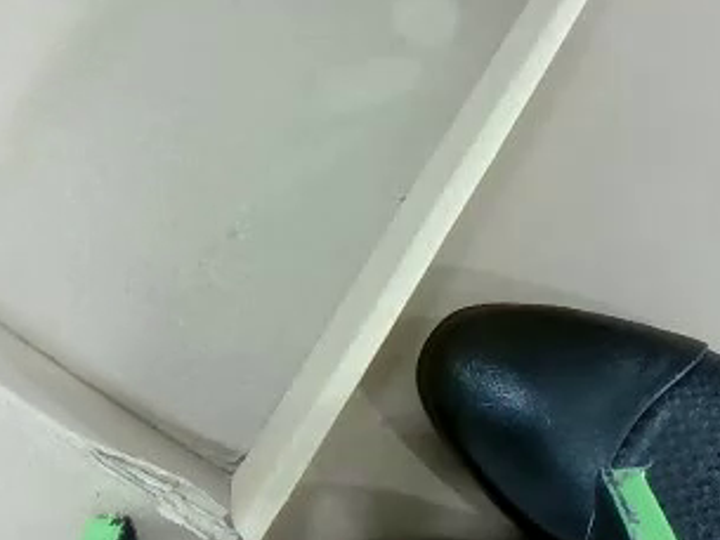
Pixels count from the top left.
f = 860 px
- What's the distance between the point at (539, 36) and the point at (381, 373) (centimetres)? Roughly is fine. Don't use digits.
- fourteen centimetres
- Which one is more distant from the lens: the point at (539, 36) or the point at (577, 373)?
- the point at (577, 373)
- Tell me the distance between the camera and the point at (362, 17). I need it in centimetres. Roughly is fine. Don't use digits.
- thirty centimetres
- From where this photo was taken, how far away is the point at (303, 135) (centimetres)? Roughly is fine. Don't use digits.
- twenty-nine centimetres
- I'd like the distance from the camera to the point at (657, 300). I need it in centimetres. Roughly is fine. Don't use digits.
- thirty centimetres
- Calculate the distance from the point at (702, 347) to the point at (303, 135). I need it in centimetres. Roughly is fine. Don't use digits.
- fifteen centimetres
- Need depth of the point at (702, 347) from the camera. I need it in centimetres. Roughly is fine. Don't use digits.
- twenty-six centimetres
